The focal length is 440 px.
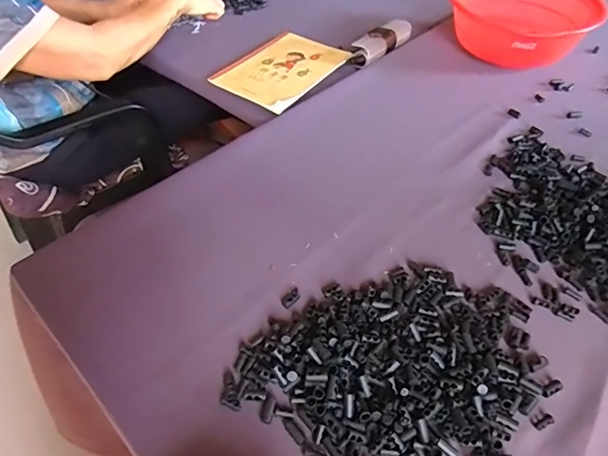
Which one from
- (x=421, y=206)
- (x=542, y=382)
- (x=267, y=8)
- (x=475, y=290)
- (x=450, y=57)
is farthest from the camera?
(x=267, y=8)

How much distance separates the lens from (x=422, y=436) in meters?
0.343

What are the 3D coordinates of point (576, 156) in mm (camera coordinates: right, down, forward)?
(366, -96, 586)

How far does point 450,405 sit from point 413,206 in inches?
9.34

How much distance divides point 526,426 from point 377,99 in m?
0.482

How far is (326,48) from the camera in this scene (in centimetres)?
79.9

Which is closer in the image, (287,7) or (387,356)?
(387,356)

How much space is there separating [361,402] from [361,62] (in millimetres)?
579

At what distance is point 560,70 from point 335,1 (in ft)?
1.653

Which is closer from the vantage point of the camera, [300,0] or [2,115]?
[2,115]

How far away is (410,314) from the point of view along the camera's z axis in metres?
0.418

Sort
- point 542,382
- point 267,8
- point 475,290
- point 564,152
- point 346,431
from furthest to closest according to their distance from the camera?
point 267,8 → point 564,152 → point 475,290 → point 542,382 → point 346,431

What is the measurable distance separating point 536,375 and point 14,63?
707mm

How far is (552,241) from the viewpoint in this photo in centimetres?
48.0

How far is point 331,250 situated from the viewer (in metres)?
0.473

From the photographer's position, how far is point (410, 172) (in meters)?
0.560

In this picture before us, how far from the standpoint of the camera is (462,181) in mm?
552

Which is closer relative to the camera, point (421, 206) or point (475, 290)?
point (475, 290)

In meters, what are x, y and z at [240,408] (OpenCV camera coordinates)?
(-0.053, 0.149, 0.359)

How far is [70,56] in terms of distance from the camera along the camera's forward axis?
0.611m

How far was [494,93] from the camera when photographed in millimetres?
688

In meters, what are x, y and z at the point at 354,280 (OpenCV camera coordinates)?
(0.052, 0.054, 0.448)

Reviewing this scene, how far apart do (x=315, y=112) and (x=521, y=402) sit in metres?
0.451
